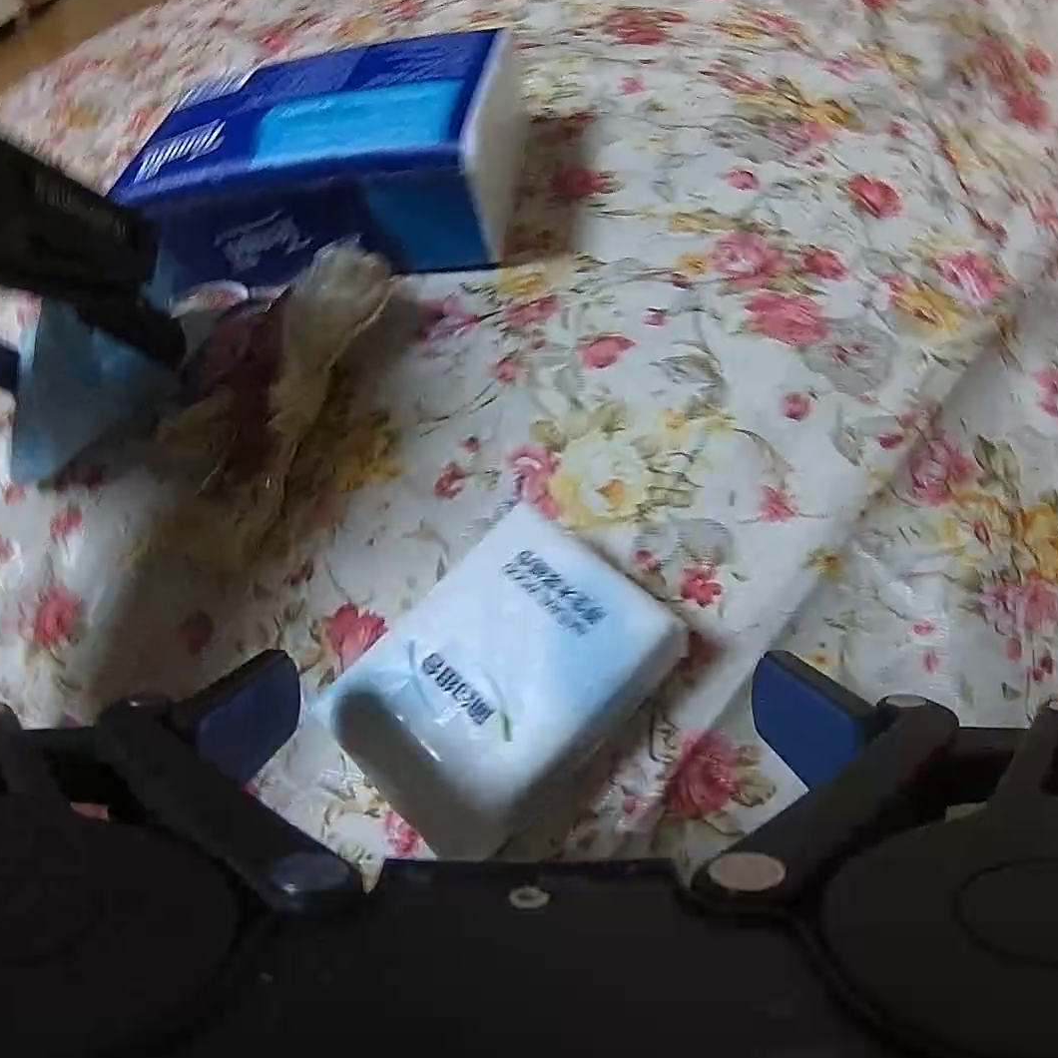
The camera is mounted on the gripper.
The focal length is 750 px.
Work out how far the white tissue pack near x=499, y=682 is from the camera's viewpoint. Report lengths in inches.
About 5.8 inches.
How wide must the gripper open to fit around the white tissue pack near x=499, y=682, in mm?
About 67 millimetres.
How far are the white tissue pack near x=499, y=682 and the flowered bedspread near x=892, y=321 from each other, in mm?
About 166 millimetres.
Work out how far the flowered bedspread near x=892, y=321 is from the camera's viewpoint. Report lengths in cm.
About 21.5 centimetres.
